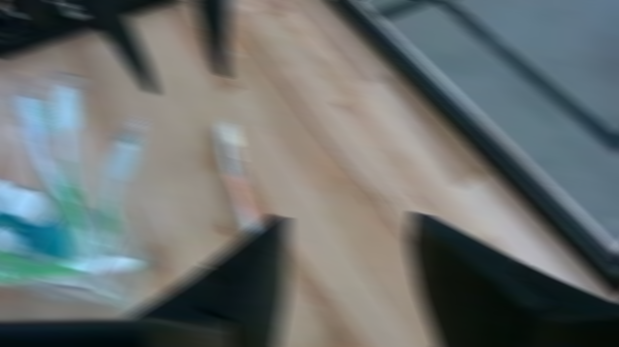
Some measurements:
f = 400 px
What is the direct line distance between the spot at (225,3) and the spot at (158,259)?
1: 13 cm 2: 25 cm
2
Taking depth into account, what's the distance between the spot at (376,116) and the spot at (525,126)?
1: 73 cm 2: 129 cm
2
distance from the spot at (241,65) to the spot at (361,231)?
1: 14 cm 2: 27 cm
2
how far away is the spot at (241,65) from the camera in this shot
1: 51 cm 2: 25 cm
1
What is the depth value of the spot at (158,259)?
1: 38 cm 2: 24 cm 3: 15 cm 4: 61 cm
1
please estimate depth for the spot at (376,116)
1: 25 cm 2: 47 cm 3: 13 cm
2
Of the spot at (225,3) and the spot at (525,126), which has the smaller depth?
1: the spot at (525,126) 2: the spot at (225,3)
2
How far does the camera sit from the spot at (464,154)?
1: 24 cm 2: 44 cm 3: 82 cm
2
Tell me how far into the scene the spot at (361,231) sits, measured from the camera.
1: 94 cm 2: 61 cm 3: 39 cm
3
